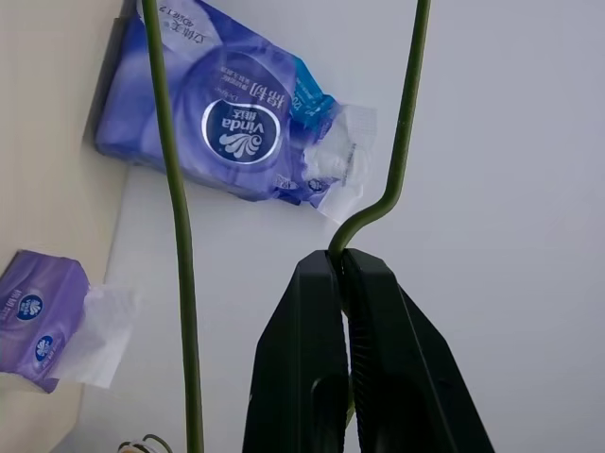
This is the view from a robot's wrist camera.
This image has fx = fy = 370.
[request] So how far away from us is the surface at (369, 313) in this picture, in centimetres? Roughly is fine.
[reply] The camera is 7 cm from the surface at (369, 313).
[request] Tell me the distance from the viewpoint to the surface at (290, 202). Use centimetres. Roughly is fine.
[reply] Depth: 60 cm.
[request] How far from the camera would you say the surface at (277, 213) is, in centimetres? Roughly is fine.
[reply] That's 63 cm.
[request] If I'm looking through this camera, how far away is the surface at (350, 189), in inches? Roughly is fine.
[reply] Roughly 24 in from the viewpoint.
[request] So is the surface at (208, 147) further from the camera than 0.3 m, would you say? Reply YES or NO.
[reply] YES
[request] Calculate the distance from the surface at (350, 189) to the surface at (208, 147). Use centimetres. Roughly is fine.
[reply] It's about 24 cm.
